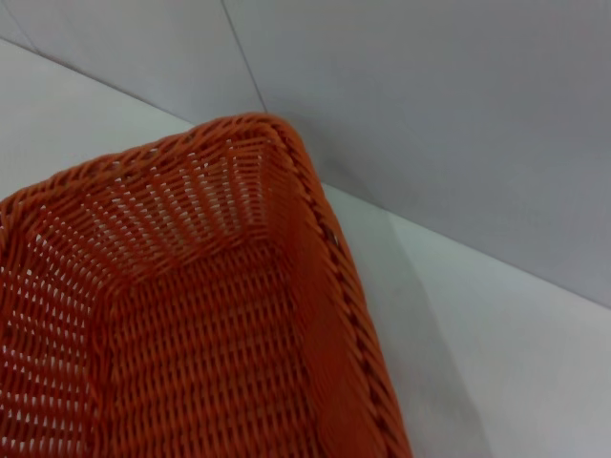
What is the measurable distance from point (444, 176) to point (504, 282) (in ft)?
0.257

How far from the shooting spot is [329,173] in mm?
421

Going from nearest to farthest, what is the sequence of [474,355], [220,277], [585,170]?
[585,170], [474,355], [220,277]

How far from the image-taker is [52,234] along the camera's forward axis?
1.220ft

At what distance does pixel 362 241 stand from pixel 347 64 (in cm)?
13.0

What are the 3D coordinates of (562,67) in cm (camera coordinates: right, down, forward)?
(9.6, -6.3, 22.4)

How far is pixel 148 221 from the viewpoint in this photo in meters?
0.387

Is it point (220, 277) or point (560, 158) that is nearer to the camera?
point (560, 158)

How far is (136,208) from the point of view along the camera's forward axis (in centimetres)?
37.7

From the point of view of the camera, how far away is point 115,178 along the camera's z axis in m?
0.359

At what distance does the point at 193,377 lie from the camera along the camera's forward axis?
1.187ft

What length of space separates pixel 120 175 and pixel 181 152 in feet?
0.132

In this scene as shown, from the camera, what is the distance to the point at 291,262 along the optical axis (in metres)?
0.376

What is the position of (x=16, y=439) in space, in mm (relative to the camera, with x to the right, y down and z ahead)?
(-157, 111, 309)

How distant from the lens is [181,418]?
34.7cm

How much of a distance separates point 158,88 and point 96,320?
220mm

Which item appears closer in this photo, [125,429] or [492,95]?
[492,95]

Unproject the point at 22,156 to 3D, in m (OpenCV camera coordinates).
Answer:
(-0.283, -0.072, 0.571)

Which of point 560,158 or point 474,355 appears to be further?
point 474,355

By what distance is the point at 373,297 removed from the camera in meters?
0.371

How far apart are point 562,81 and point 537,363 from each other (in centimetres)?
16.3

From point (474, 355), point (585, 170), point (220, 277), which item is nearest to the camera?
point (585, 170)

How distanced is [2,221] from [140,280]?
10.0 centimetres
